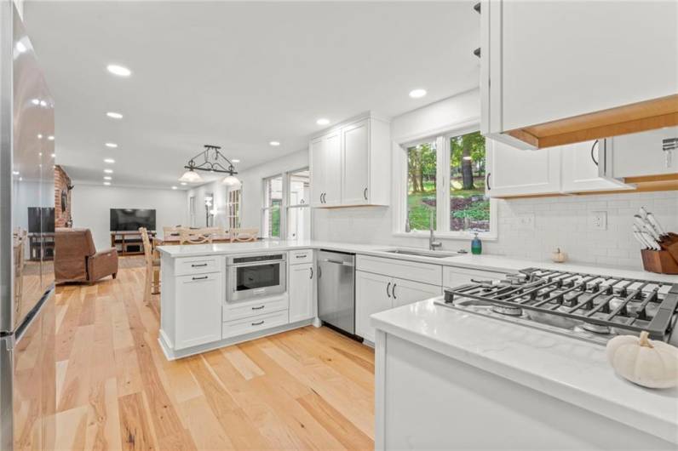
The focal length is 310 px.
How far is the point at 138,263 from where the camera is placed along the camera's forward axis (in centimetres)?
826

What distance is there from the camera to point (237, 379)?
7.66 feet

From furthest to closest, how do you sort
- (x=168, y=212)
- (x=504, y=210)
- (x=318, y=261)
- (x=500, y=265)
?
(x=168, y=212) > (x=318, y=261) > (x=504, y=210) > (x=500, y=265)

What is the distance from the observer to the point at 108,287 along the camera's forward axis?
5340 millimetres

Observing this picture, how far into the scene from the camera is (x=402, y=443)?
842mm

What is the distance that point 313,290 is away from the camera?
3.50 m

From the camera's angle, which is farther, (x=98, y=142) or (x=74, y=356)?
(x=98, y=142)

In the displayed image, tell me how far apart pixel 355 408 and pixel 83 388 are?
1.90 meters

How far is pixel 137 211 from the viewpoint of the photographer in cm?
1099

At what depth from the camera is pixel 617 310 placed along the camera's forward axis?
29.8 inches

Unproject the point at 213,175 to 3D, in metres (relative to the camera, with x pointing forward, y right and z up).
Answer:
(8.26, -3.31, 1.31)

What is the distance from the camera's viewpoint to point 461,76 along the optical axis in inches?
103

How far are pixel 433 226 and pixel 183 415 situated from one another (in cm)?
266

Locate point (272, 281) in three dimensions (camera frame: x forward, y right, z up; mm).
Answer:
(3223, -679, -574)

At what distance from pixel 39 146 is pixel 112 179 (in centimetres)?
957

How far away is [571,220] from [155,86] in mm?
3652

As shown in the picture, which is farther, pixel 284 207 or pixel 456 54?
pixel 284 207

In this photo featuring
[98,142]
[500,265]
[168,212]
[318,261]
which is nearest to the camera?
[500,265]

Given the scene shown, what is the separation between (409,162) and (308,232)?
2.29 meters

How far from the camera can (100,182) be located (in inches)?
389

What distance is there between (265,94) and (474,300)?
9.18 ft

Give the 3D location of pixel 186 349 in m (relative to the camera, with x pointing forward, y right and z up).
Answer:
(2.70, -1.32, -1.07)
